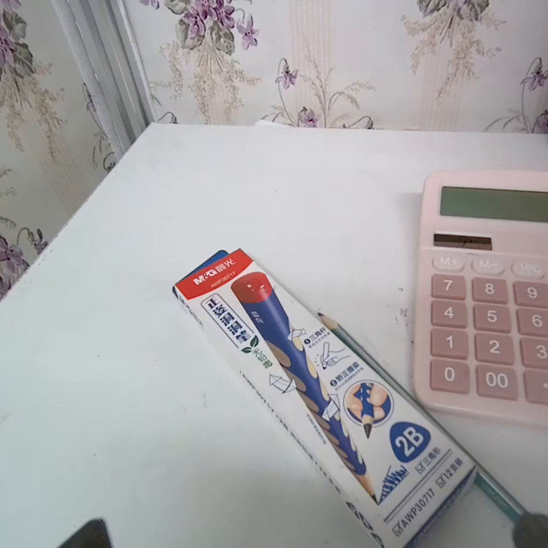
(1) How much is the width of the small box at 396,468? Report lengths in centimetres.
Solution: 4.9 centimetres
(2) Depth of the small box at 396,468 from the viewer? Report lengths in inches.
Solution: 6.8 inches
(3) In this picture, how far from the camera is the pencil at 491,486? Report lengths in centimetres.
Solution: 17.7 centimetres
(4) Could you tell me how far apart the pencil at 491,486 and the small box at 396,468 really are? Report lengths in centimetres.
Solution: 4.3 centimetres
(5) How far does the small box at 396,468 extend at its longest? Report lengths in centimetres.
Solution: 18.9 centimetres
